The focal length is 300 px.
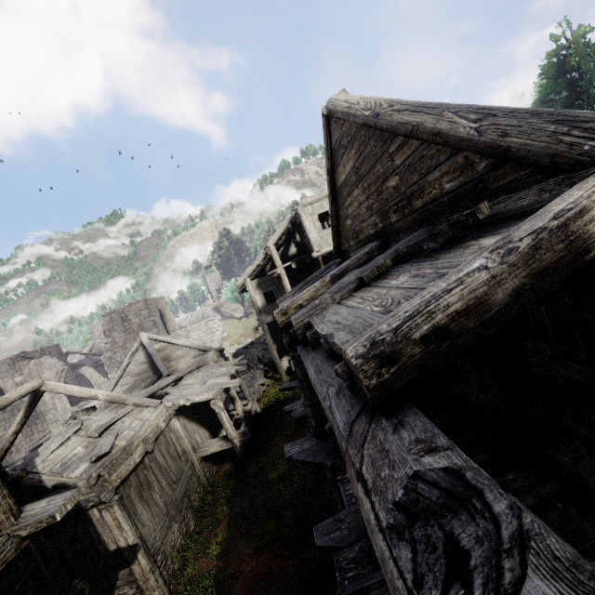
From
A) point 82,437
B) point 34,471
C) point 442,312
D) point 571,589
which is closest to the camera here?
point 571,589

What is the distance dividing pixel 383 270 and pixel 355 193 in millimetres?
3409

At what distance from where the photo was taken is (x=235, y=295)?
5212 centimetres

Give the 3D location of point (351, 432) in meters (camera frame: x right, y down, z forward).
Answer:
(0.33, 0.82, 1.80)

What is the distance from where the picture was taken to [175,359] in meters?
22.5

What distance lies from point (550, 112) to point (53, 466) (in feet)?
44.0

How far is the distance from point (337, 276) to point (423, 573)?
505 centimetres

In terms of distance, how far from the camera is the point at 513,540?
820mm

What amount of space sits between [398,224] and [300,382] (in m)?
3.48

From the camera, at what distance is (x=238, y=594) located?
768cm

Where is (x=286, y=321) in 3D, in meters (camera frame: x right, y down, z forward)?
(-0.20, 0.45, 5.70)

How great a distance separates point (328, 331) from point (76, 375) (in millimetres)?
49612

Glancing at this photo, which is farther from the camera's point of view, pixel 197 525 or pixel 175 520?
pixel 197 525

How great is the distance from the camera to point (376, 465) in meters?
1.40

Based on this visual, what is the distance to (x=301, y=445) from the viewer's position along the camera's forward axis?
5.90 meters

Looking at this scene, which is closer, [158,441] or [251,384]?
[158,441]

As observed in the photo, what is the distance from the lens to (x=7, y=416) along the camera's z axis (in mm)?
27219

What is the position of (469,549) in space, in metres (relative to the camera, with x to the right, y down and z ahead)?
(0.52, 0.77, 0.90)

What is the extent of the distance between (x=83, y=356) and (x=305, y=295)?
244ft

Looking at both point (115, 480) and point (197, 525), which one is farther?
point (197, 525)

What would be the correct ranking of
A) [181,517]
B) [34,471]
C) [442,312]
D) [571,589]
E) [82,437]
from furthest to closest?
[181,517], [82,437], [34,471], [442,312], [571,589]

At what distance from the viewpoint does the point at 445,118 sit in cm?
320

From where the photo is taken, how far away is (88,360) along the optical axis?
42.3 meters
